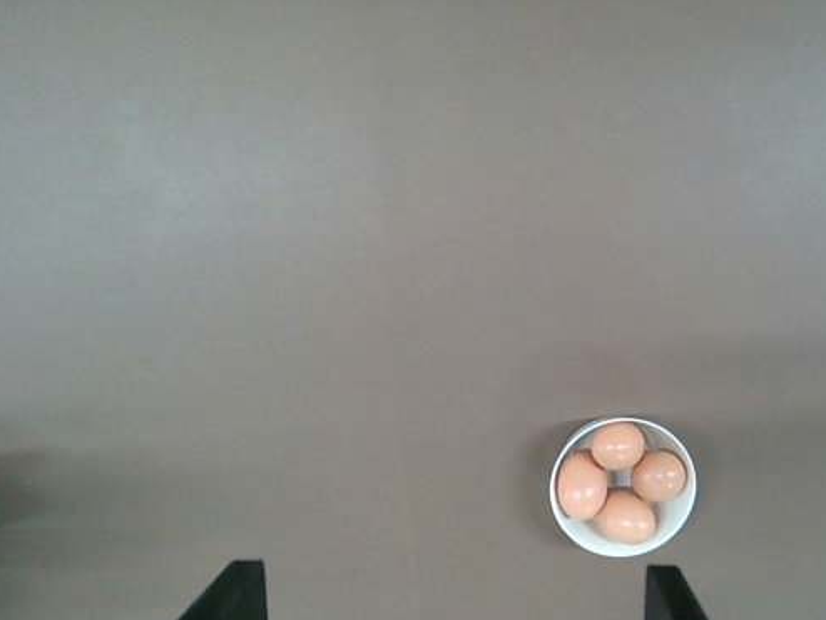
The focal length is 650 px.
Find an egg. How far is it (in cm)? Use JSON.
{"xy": [624, 520], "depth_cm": 51.4}
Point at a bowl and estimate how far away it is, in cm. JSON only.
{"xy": [673, 512], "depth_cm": 52.8}
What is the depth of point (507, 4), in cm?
50.1
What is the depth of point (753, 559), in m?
0.579
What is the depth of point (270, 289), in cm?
53.6
